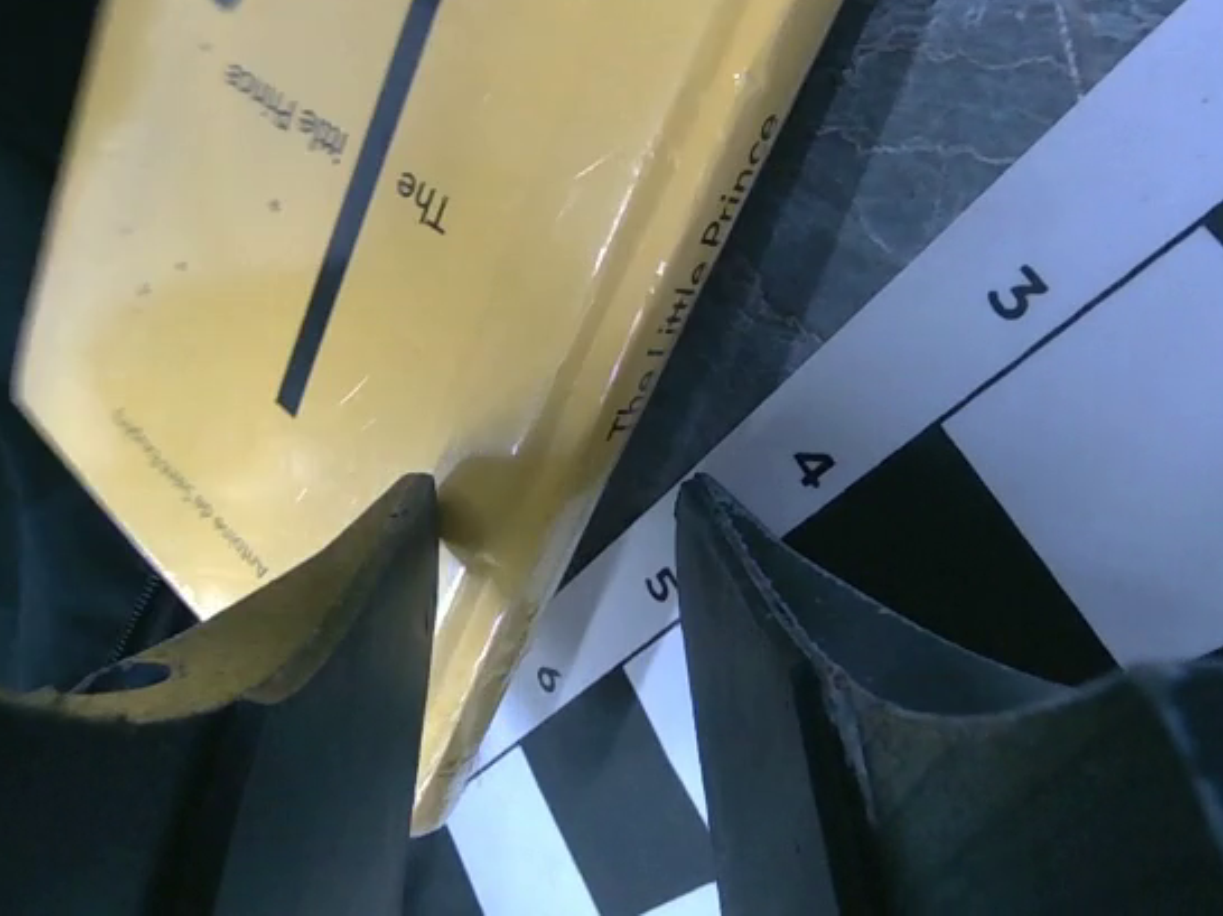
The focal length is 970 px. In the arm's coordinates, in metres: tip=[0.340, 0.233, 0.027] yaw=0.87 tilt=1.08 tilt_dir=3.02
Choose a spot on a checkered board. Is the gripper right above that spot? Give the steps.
Checkered board: at (1143, 444)
Spot straight below the gripper: (558, 490)
Offset right in the picture: about 0.075 m
Offset up in the picture: about 0.011 m
Picture right, in the arm's axes = (cos(yaw), sin(yaw)) = (cos(0.87), sin(0.87)) = (0.645, 0.764)
Picture up, in the arm's axes = (-sin(yaw), cos(yaw)) = (-0.764, 0.645)
Move = offset right * picture right + offset up * picture up = 0.075 * (0.645, 0.764) + 0.011 * (-0.764, 0.645) = (0.040, 0.064) m
New position = tip + move = (0.340, 0.233) + (0.040, 0.064) = (0.380, 0.297) m
Distance to move = sqrt(0.040^2 + 0.064^2) = 0.075 m
Lined up (within 0.02 m)? 0.075 >= 0.02, so no
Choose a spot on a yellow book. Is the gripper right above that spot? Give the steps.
Yellow book: at (458, 43)
Spot straight below the gripper: (558, 490)
Offset right in the picture: about -0.010 m
Offset up in the picture: about 0.068 m
Picture right, in the arm's axes = (cos(yaw), sin(yaw)) = (cos(0.87), sin(0.87)) = (0.645, 0.764)
Picture up, in the arm's axes = (-sin(yaw), cos(yaw)) = (-0.764, 0.645)
Move = offset right * picture right + offset up * picture up = -0.010 * (0.645, 0.764) + 0.068 * (-0.764, 0.645) = (-0.058, 0.036) m
New position = tip + move = (0.340, 0.233) + (-0.058, 0.036) = (0.282, 0.269) m
Distance to move = sqrt((-0.058)^2 + 0.036^2) = 0.068 m
Lined up (within 0.02 m)? 0.068 >= 0.02, so no
